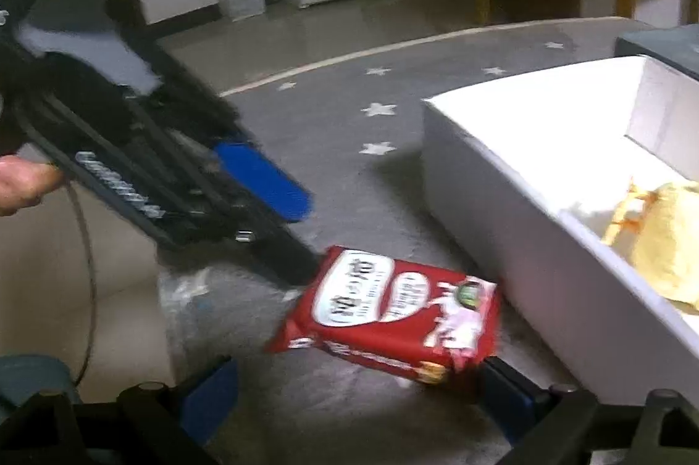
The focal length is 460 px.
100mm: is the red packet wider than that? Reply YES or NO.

NO.

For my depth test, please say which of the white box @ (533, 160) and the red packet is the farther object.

The white box.

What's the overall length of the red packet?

76mm.

